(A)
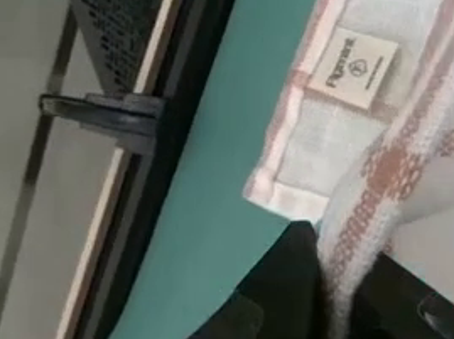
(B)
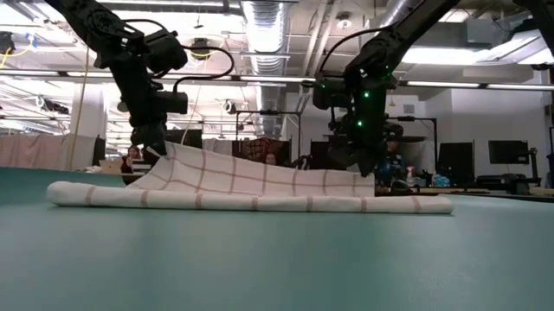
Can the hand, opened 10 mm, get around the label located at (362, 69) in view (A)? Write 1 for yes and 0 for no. 0
